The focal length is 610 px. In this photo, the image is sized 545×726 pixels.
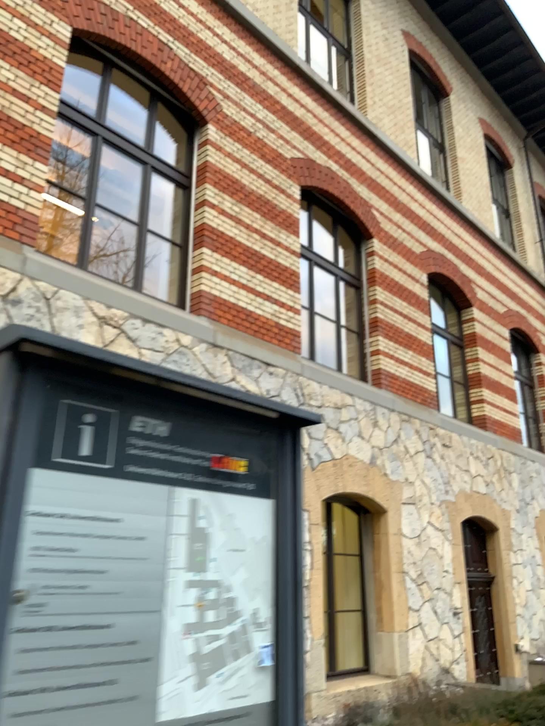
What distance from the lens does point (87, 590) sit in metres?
1.47

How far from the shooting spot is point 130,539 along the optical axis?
5.21ft

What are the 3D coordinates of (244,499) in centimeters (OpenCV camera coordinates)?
(-9, 46, 193)

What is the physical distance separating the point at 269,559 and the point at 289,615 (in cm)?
18

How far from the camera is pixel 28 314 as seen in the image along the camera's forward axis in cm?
456

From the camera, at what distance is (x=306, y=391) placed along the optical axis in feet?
7.34

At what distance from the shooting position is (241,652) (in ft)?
5.81

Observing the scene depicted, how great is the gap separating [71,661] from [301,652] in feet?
2.53

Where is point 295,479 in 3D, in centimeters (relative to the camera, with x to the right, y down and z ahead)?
(8, 42, 207)

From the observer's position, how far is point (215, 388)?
1.83 m

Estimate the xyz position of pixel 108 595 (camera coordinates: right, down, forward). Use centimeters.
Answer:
(-40, 59, 150)

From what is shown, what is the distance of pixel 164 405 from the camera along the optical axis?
1.78m

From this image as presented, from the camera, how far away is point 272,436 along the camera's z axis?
2.08m

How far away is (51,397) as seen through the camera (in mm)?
1503

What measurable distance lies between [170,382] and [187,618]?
2.12 ft
